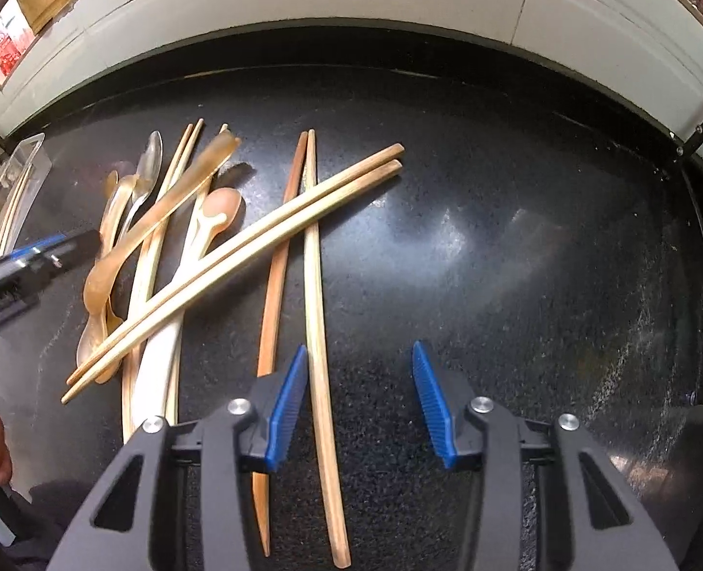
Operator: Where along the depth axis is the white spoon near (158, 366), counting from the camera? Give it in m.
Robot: Its depth is about 0.117 m.
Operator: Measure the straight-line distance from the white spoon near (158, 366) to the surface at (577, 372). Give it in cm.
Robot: About 20.8 cm apart.
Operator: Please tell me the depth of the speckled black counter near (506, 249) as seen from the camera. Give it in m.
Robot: About 0.139 m.
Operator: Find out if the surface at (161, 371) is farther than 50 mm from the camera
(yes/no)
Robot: Yes.
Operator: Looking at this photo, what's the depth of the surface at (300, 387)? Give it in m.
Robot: Its depth is about 0.106 m.
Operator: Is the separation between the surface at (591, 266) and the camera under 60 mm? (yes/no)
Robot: No.
